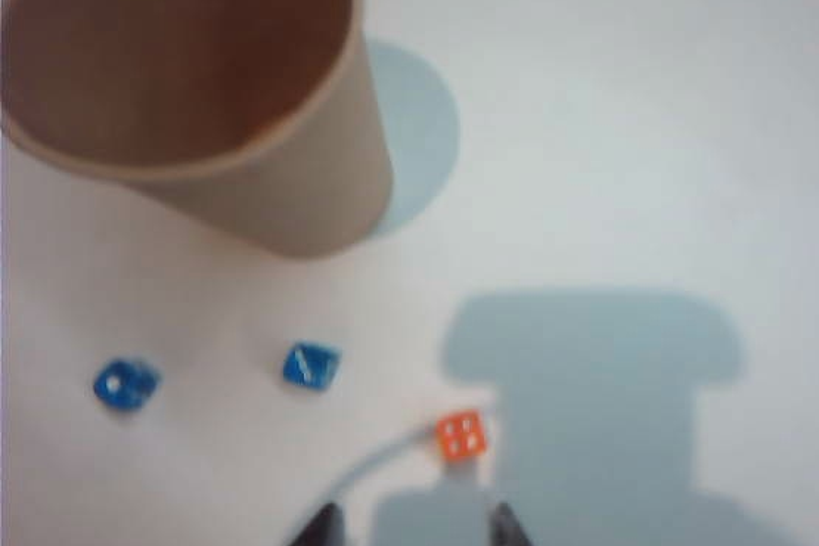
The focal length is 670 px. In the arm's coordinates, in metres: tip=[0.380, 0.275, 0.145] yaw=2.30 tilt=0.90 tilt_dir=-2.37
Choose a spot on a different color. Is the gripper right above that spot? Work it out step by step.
Different color: pixel (462, 439)
Where the gripper would land: (471, 496)
Error right in the image ~ -0.002 m
Error up in the image ~ 0.015 m
Image right, in the arm's axes = (cos(yaw), sin(yaw)) = (cos(2.30), sin(2.30)) = (-0.666, 0.746)
Image up, in the arm's axes = (-sin(yaw), cos(yaw)) = (-0.746, -0.666)
Move = error right * image right + error up * image up = -0.002 * (-0.666, 0.746) + 0.015 * (-0.746, -0.666) = (-0.010, -0.011) m
Goal = tip + move = (0.380, 0.275) + (-0.010, -0.011) = (0.370, 0.264) m
Length of the move = sqrt((-0.010)**2 + (-0.011)**2) = 0.015 m
Lined up (within 0.02 m)? 0.015 < 0.02, so yes
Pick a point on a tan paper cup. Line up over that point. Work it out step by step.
Tan paper cup: pixel (207, 81)
Where the gripper would land: (471, 496)
Error right in the image ~ -0.076 m
Error up in the image ~ 0.112 m
Image right, in the arm's axes = (cos(yaw), sin(yaw)) = (cos(2.30), sin(2.30)) = (-0.666, 0.746)
Image up, in the arm's axes = (-sin(yaw), cos(yaw)) = (-0.746, -0.666)
Move = error right * image right + error up * image up = -0.076 * (-0.666, 0.746) + 0.112 * (-0.746, -0.666) = (-0.033, -0.131) m
Goal = tip + move = (0.380, 0.275) + (-0.033, -0.131) = (0.347, 0.144) m
Length of the move = sqrt((-0.033)**2 + (-0.131)**2) = 0.135 m
Lined up before moving (within 0.02 m)? 0.135 >= 0.02, so no
